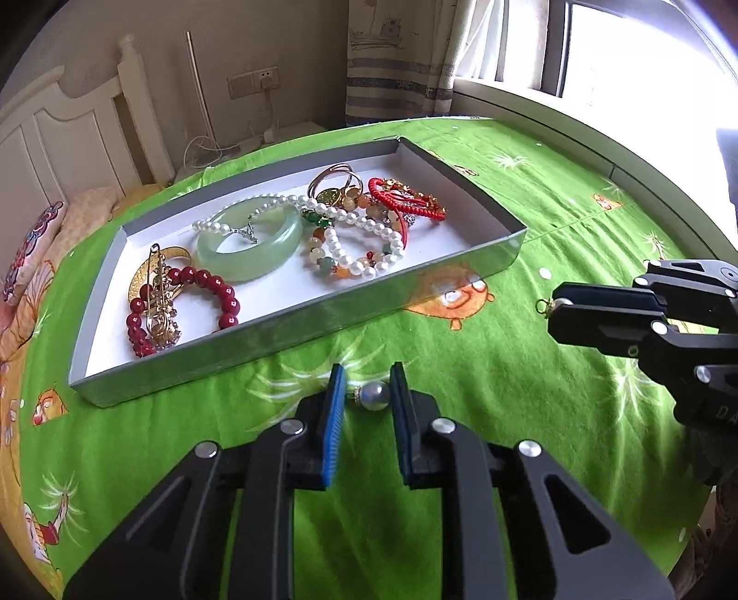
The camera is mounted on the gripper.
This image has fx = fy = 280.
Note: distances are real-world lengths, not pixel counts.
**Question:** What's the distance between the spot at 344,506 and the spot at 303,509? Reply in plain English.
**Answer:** The direct distance between the spot at 344,506 and the spot at 303,509 works out to 17 mm.

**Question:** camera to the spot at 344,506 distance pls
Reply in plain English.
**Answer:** By my estimate, the spot at 344,506 is 94 mm from the camera.

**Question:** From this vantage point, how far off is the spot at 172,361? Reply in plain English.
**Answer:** The spot at 172,361 lies at roughly 109 mm from the camera.

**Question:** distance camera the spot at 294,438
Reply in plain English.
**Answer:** The spot at 294,438 lies at roughly 73 mm from the camera.

